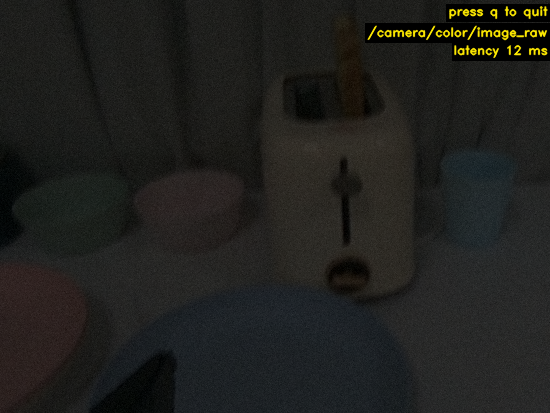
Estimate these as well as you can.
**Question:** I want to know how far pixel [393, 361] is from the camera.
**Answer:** Around 42.8 cm.

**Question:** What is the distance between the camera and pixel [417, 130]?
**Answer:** Around 66.4 cm.

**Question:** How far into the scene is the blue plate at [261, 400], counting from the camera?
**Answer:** Around 43.0 cm.

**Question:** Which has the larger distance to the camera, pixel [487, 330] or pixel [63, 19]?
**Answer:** Pixel [63, 19].

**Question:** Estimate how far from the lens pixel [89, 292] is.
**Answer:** Around 58.4 cm.

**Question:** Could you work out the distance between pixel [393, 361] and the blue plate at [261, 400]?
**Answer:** Around 10.2 cm.

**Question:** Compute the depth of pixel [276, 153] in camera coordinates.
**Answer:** Around 47.7 cm.

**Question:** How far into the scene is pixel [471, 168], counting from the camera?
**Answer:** Around 61.2 cm.

